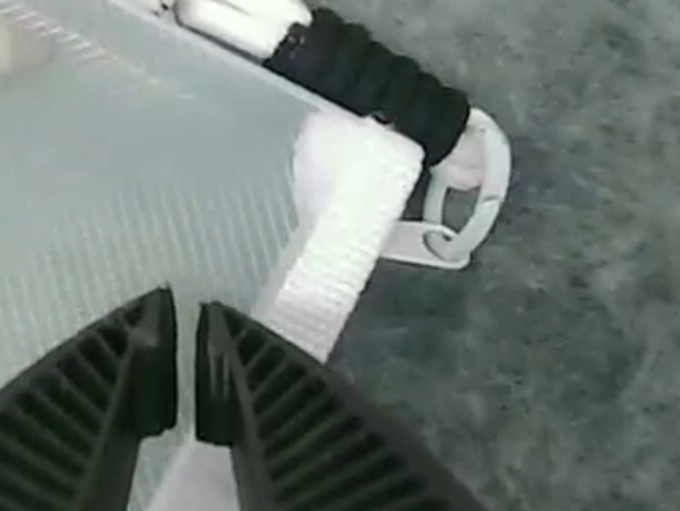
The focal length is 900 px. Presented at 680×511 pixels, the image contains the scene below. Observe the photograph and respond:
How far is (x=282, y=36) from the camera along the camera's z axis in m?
0.149

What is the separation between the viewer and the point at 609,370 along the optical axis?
15.5cm

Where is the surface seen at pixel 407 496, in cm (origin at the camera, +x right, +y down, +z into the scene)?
(0.7, 2.5, 9.8)

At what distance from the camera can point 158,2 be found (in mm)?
147

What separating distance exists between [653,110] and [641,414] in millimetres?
52

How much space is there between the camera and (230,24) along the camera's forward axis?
0.149 m

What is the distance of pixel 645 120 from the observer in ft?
0.535

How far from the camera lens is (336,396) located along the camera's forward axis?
11.2cm

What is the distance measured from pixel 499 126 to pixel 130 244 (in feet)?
0.219

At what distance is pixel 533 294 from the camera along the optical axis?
15.5 centimetres

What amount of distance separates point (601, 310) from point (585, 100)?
37 mm

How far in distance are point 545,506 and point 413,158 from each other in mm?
59

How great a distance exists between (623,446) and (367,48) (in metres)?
0.077

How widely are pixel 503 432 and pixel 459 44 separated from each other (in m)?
0.066

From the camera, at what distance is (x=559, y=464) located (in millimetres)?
152

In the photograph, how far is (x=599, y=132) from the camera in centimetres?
16.2

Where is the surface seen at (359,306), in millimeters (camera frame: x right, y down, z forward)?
(3, 8, 150)

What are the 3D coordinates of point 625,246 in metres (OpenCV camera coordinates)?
(0.048, -0.002, 0.159)
